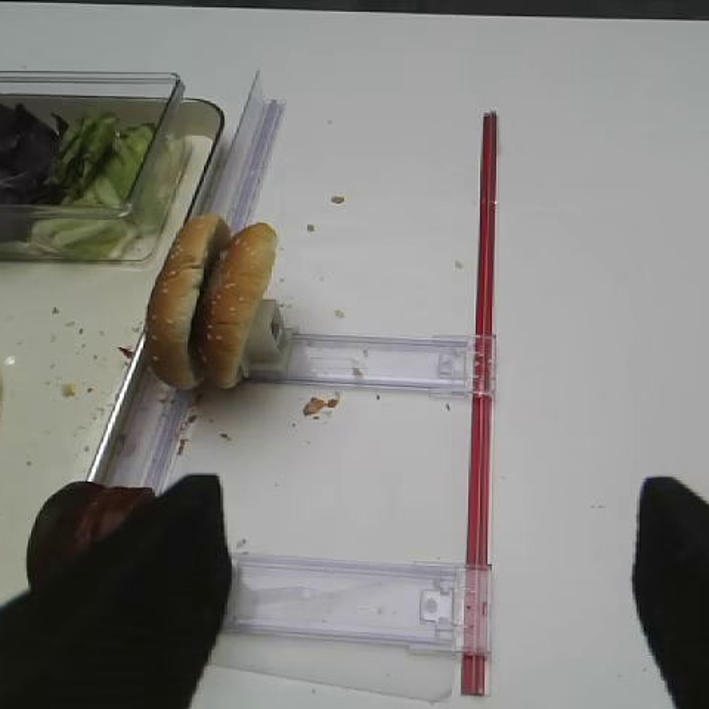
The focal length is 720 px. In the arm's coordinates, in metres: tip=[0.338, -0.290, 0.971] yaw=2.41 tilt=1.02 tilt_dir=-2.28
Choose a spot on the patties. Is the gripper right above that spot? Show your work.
Patties: at (81, 523)
Spot straight below the gripper: below the image
Error right in the image ~ -0.141 m
Error up in the image ~ 0.066 m
Image right, in the arm's axes = (cos(yaw), sin(yaw)) = (cos(2.41), sin(2.41)) = (-0.744, 0.668)
Image up, in the arm's axes = (-sin(yaw), cos(yaw)) = (-0.668, -0.744)
Move = error right * image right + error up * image up = -0.141 * (-0.744, 0.668) + 0.066 * (-0.668, -0.744) = (0.061, -0.143) m
Goal = tip + move = (0.338, -0.290) + (0.061, -0.143) = (0.399, -0.433) m
Distance to move = sqrt(0.061**2 + (-0.143)**2) = 0.155 m
Lined up (within 0.02 m)? 0.155 >= 0.02, so no
